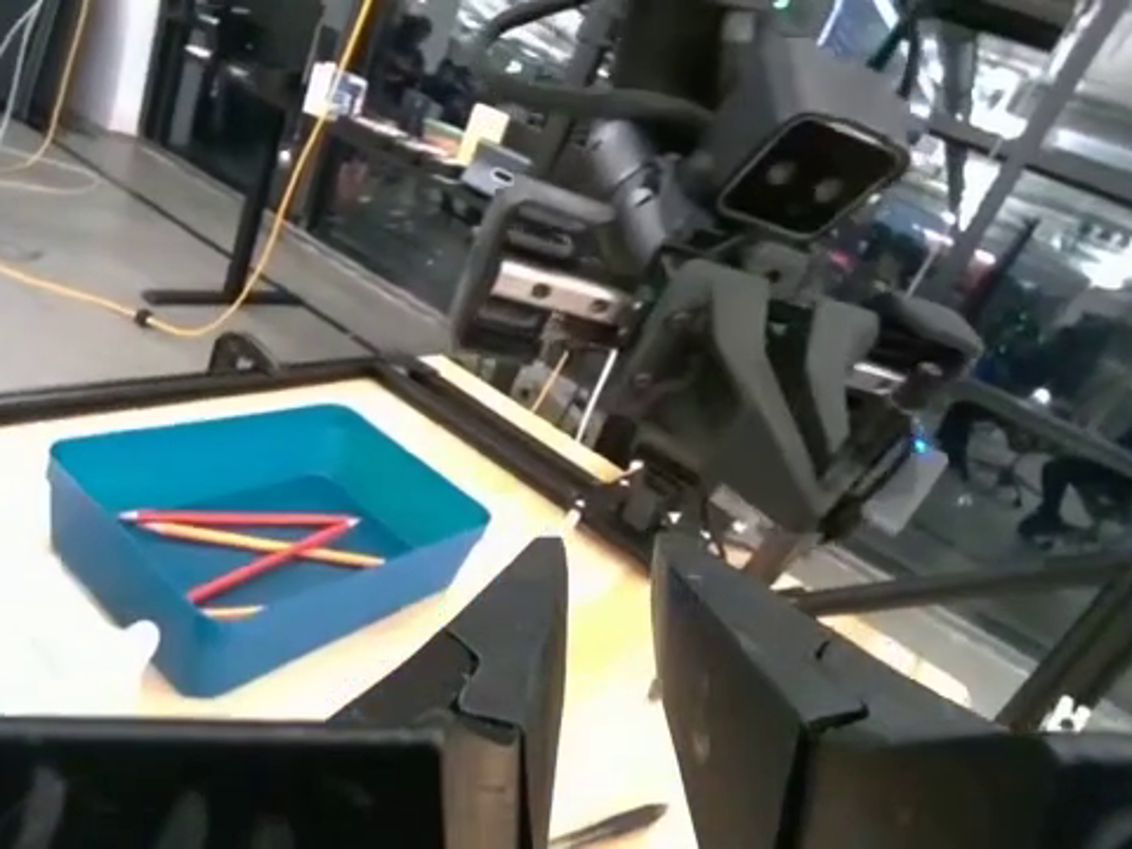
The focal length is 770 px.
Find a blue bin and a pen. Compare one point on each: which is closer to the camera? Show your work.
Blue bin: pixel (303, 458), depth ≈ 65.4 cm
Pen: pixel (239, 576), depth ≈ 50.9 cm
Comparison: 50.9 < 65.4
Answer: pen
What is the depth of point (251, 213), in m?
3.10
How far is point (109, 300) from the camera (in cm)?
284.3
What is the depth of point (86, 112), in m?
4.48
